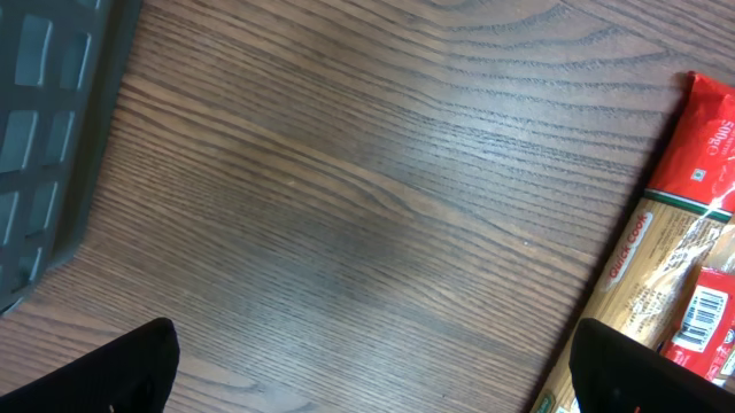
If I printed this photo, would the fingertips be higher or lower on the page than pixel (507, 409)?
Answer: higher
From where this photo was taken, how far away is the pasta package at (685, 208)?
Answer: approx. 193 millimeters
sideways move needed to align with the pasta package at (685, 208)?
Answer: right 166 millimeters
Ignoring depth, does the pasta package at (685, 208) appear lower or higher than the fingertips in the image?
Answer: higher
